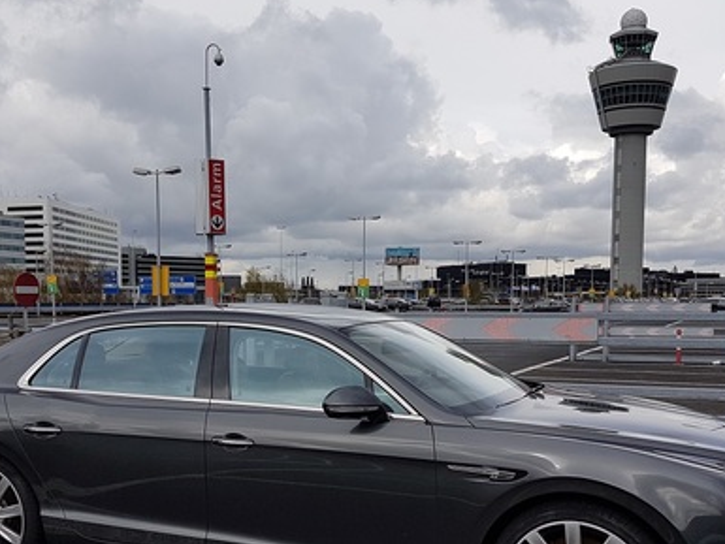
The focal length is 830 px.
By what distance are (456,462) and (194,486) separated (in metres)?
1.35

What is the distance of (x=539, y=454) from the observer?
358cm

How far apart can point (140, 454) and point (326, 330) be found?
116cm

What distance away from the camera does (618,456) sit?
3.50 metres

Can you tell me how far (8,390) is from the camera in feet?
15.1

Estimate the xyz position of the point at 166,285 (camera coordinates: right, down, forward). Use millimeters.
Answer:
(-7487, 518, 31273)

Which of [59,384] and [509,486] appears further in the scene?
[59,384]

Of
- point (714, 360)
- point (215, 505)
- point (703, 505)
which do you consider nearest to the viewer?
point (703, 505)

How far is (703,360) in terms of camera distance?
9135 mm

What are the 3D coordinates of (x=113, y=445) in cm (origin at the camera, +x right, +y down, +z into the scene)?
(-130, 91, 426)

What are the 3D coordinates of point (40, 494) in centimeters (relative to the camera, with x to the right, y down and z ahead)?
(-175, 121, 440)

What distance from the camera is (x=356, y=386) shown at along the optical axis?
3912 mm

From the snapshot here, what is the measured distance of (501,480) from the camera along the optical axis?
3.59 m

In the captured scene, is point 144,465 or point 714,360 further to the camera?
point 714,360

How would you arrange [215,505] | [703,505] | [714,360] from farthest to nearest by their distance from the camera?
[714,360] → [215,505] → [703,505]

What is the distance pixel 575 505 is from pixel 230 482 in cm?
163

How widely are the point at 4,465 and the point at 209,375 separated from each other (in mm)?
1333

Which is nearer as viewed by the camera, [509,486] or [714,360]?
[509,486]

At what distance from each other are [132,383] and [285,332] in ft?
2.99

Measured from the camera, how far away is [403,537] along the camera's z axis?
3.73 meters

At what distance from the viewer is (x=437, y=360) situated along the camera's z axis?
454 centimetres

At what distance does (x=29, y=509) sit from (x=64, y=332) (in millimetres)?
1013

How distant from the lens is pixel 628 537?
3415 millimetres
